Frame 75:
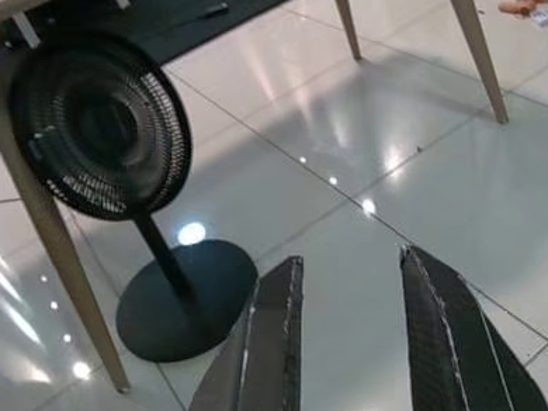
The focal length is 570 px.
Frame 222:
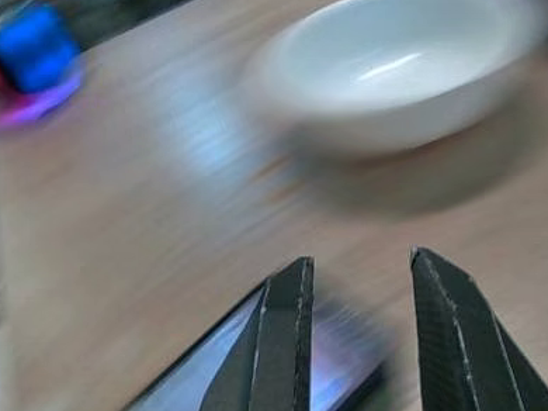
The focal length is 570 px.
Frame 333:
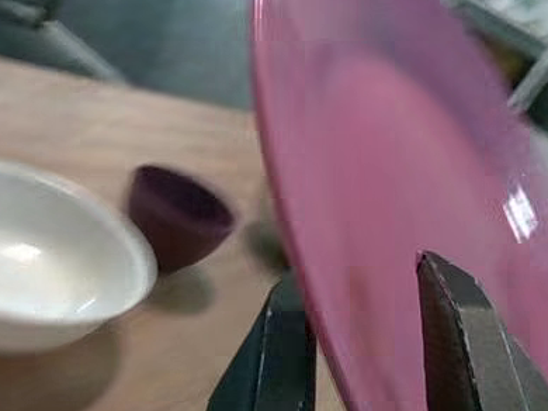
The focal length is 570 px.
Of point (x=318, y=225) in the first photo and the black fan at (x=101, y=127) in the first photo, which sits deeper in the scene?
Point (x=318, y=225) in the first photo.

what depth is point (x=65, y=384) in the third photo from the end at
116.7 centimeters.

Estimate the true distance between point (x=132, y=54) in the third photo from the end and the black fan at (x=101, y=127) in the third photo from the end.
12.9 centimeters.

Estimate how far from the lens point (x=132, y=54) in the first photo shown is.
93.0 centimeters.

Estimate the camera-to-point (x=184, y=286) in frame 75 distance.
117.8 centimeters.

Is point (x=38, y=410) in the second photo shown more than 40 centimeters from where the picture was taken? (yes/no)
No.

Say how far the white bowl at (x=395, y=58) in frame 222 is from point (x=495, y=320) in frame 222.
30.5 centimeters.

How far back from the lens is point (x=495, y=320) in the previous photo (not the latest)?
8.2 centimeters.

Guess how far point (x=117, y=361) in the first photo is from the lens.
108.0 centimeters.

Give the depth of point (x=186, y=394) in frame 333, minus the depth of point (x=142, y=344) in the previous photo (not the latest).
9.2 centimeters.

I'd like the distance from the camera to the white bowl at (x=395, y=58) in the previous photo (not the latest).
36.2 centimeters.

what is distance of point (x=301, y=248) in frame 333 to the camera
7.9 centimeters.

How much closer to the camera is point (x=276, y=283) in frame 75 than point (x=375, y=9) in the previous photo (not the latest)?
27.5 centimeters.

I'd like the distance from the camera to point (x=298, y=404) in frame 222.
7.2 centimeters.

